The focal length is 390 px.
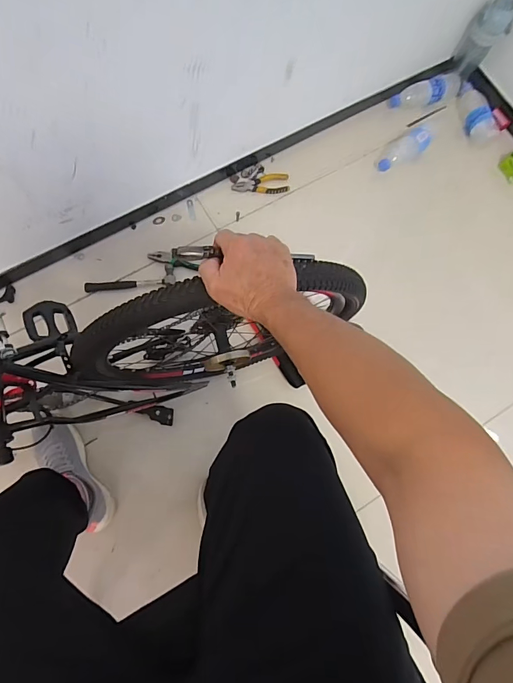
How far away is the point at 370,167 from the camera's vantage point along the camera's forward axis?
117.7 cm

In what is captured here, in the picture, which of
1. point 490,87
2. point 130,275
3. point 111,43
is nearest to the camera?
point 111,43

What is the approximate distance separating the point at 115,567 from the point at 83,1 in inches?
40.34

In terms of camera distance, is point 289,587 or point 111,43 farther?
point 111,43

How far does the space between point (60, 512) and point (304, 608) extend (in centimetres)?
41.3

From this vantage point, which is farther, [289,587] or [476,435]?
[289,587]

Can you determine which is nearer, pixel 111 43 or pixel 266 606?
pixel 266 606

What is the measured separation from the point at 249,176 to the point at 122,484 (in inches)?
34.86

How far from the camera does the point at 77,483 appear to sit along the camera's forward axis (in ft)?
2.55

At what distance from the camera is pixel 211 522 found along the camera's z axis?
18.08 inches

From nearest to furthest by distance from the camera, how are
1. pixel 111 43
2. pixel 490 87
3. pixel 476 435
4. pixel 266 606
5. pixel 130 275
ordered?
pixel 476 435 → pixel 266 606 → pixel 111 43 → pixel 130 275 → pixel 490 87

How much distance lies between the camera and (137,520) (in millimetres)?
892

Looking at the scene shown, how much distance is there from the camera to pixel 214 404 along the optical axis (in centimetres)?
98.9

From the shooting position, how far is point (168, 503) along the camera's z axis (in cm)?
92.4

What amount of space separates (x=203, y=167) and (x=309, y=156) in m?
0.33

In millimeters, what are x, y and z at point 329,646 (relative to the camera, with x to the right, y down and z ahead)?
(64, 273, 347)

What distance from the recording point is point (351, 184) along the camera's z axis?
1177 mm

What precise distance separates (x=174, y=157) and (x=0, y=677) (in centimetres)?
96.8

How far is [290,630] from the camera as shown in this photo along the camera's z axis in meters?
0.36

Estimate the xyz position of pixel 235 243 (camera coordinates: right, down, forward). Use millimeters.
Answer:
(-26, -111, 453)

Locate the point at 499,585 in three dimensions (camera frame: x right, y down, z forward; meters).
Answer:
(0.106, 0.108, 0.178)

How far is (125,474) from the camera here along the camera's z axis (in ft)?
2.99

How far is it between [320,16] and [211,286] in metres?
0.77
